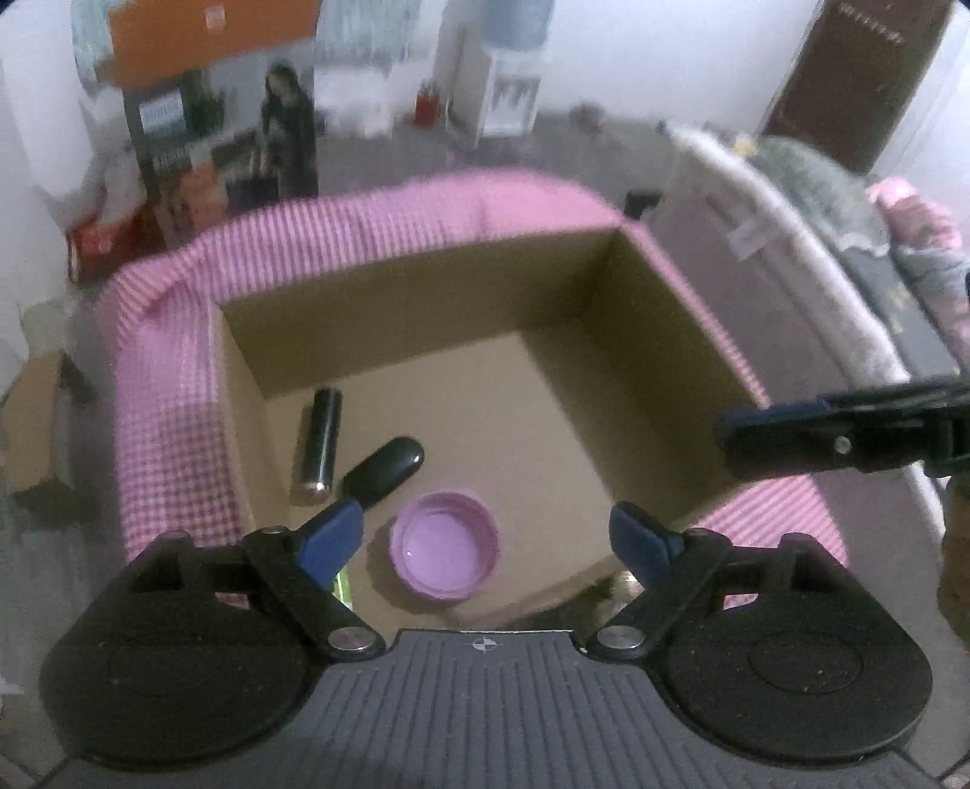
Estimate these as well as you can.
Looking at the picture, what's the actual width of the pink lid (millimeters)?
71
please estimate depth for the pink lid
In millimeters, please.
284
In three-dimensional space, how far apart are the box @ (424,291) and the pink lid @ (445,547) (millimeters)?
179
